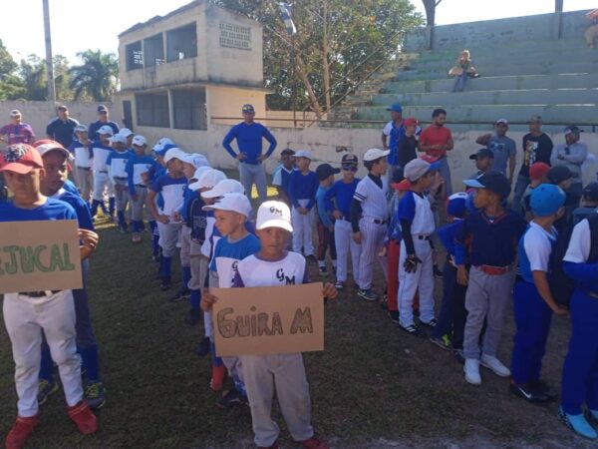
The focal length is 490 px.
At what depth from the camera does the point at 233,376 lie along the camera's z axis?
3852 mm

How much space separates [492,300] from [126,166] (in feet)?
20.7

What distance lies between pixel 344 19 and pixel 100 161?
19.7m

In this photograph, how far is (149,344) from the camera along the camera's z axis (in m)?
4.86

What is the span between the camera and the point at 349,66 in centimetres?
2817

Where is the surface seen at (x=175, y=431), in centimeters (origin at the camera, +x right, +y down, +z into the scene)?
(-88, 148, 350)

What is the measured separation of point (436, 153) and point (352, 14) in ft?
62.5

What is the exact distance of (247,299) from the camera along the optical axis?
297 centimetres

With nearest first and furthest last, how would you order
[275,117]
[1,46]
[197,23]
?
[197,23], [275,117], [1,46]

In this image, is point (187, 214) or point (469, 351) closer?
point (469, 351)

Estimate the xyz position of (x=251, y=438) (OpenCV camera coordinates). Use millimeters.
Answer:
(-335, 1512, 3449)

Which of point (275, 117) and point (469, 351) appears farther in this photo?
point (275, 117)

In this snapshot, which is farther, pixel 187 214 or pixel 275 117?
pixel 275 117

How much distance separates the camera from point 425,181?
15.9 ft

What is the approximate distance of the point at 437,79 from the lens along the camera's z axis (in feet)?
52.6

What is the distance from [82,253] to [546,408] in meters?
3.65

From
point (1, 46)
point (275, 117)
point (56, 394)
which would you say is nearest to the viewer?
point (56, 394)

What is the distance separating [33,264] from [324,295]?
6.06 ft

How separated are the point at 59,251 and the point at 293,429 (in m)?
1.91

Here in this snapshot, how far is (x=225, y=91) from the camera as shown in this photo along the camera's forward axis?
2050 centimetres

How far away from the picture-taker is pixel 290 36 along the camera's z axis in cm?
2414

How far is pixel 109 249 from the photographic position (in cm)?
814

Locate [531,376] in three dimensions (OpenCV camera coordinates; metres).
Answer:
(1.87, 1.22, 3.91)
